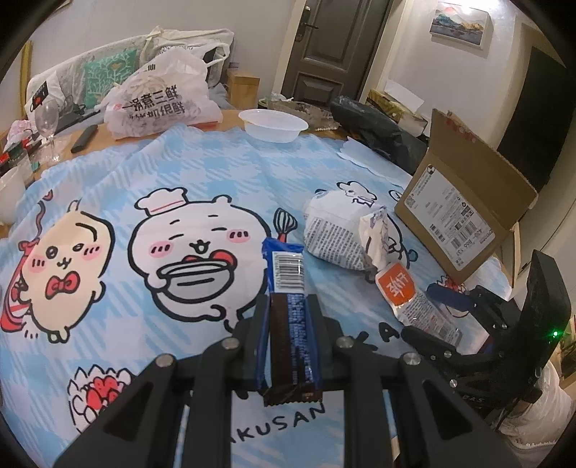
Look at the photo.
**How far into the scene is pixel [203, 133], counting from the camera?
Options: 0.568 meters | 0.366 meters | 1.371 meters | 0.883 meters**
0.366 meters

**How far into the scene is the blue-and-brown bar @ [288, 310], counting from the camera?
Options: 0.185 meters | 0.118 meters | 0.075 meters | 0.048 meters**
0.118 meters

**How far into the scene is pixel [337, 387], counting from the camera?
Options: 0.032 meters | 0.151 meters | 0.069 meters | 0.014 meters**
0.069 meters

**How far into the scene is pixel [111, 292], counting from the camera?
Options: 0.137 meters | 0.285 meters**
0.137 meters

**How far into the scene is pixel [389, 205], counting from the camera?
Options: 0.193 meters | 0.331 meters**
0.331 meters

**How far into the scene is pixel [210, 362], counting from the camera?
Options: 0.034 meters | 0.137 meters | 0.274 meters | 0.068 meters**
0.068 meters

